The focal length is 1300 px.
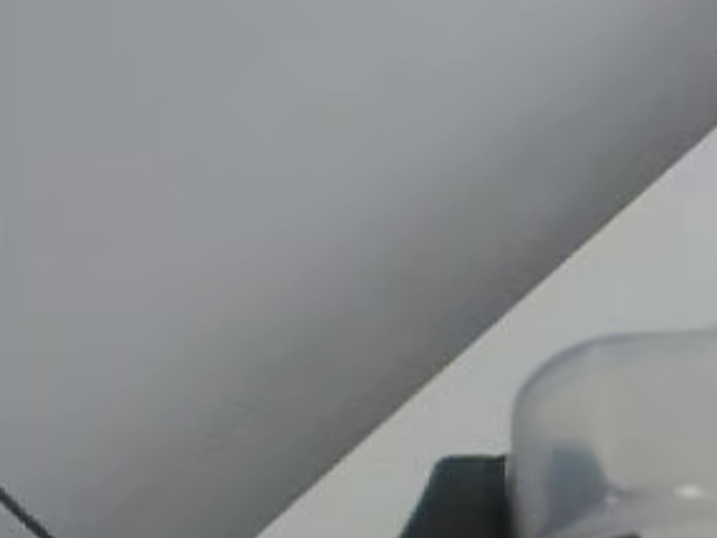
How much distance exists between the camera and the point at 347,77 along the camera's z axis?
533 millimetres

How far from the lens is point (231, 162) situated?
0.522 meters

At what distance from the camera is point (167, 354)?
539mm

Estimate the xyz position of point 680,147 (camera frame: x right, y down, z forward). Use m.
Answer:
(0.160, -0.061, 0.636)

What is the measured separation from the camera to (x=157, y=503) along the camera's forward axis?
561 millimetres

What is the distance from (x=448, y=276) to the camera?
1.949ft

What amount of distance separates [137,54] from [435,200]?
15.1 cm

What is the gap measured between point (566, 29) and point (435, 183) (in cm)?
9.2

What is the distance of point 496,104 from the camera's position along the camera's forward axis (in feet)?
1.882

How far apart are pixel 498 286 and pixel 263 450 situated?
0.430ft

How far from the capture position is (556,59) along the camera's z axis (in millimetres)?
581

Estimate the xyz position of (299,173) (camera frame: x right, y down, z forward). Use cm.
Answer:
(-2.4, -3.9, 53.9)

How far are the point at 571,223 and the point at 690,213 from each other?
0.119 meters

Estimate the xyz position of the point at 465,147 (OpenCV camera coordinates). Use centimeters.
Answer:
(4.7, -5.4, 57.4)

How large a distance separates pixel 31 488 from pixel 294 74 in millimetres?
191

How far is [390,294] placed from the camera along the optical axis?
22.91 inches

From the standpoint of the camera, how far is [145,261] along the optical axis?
0.519 metres
